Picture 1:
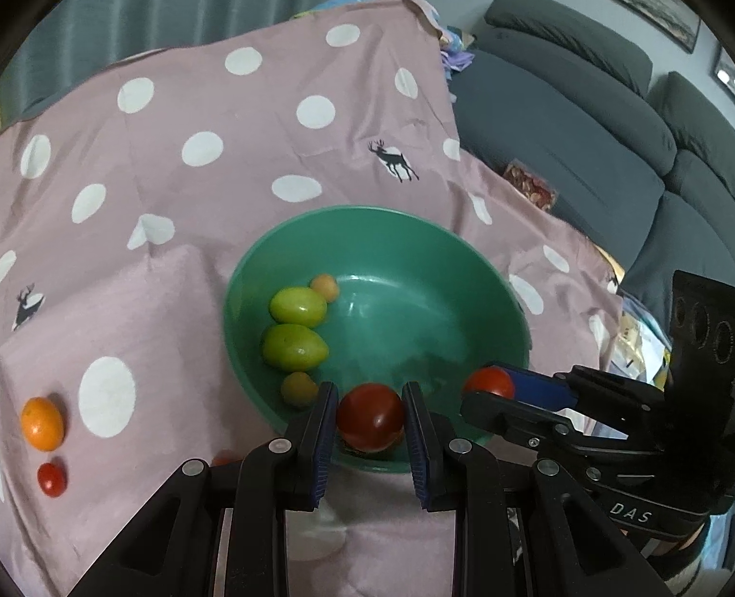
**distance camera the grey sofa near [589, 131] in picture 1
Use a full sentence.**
The camera is separated from the grey sofa near [589, 131] in picture 1 by 49.1 cm.

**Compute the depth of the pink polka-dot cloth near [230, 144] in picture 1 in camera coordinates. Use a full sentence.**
Relative to the camera, the pink polka-dot cloth near [230, 144] in picture 1 sits at a depth of 38.7 cm.

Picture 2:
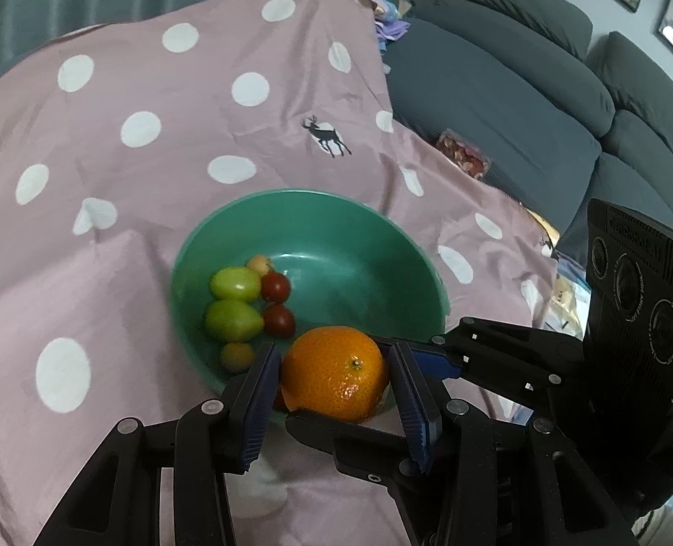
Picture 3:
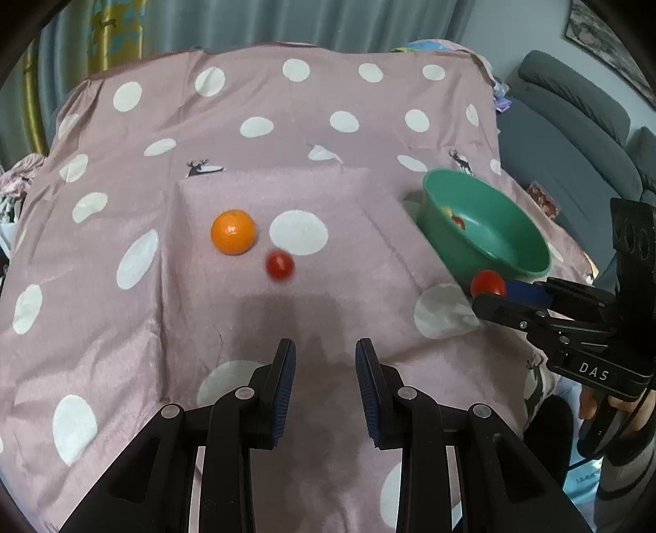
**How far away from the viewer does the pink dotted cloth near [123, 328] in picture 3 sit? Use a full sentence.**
The pink dotted cloth near [123, 328] in picture 3 is at a depth of 16.3 cm.

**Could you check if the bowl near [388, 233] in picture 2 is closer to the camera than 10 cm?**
No.

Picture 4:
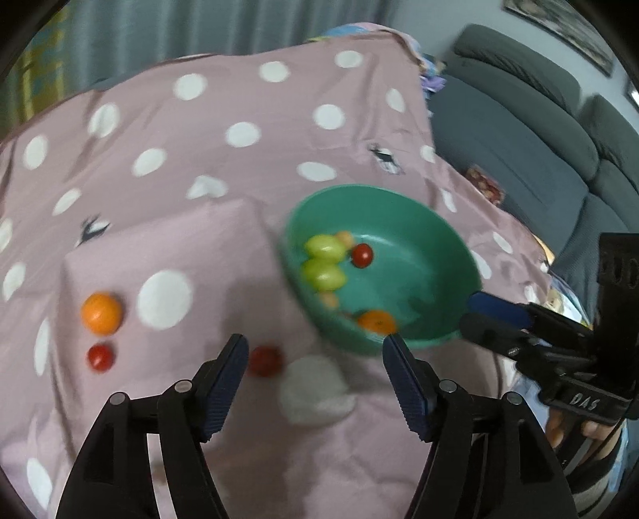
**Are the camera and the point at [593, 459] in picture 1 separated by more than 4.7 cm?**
Yes.

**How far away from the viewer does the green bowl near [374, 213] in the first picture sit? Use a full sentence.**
The green bowl near [374, 213] in the first picture appears at a camera distance of 24.8 cm.

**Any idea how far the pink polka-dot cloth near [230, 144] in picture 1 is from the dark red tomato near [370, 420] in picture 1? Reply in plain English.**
Straight-line distance, the pink polka-dot cloth near [230, 144] in picture 1 to the dark red tomato near [370, 420] in picture 1: 46.3 cm.

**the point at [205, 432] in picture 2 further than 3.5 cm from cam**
Yes.

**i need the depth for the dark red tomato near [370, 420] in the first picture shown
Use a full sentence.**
Looking through the camera, the dark red tomato near [370, 420] in the first picture shown is about 10.2 cm away.

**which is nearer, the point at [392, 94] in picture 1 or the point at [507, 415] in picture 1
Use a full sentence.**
Between the point at [392, 94] in picture 1 and the point at [507, 415] in picture 1, the one closer to the camera is the point at [507, 415] in picture 1.

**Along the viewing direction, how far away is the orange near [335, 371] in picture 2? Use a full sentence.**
The orange near [335, 371] in picture 2 is at a depth of 10.3 cm.

